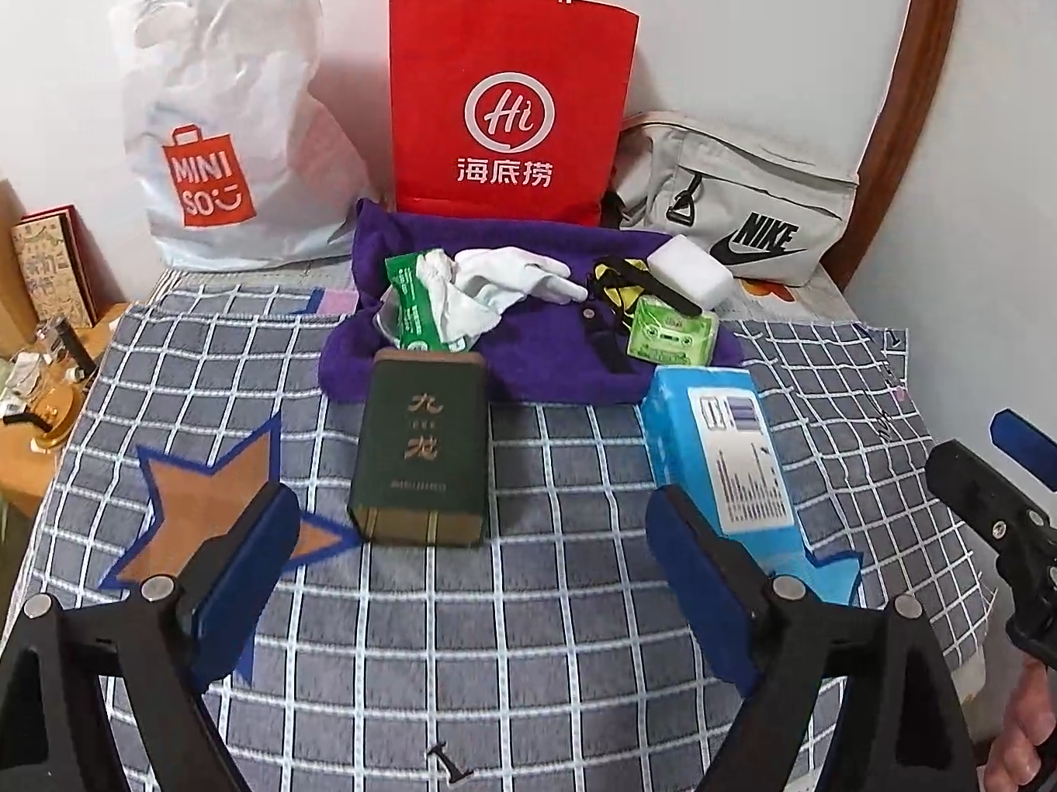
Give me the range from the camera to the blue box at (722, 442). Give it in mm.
around 294 mm
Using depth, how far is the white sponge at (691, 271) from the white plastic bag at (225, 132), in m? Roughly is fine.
around 0.44 m
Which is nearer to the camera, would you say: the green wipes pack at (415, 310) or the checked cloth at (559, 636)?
the checked cloth
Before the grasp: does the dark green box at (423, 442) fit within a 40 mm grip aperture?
no
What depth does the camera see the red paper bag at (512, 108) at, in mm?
around 403 mm
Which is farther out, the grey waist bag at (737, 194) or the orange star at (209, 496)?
the grey waist bag
